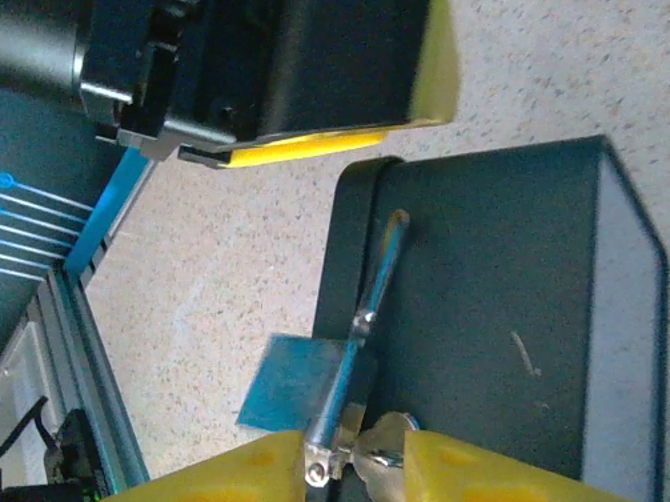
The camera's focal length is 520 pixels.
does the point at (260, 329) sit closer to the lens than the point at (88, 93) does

no

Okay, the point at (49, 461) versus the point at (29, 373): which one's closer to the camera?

point at (49, 461)

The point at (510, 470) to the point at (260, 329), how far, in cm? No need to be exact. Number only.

30

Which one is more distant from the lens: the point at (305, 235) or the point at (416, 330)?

point at (305, 235)

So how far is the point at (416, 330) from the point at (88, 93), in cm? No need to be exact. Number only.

9

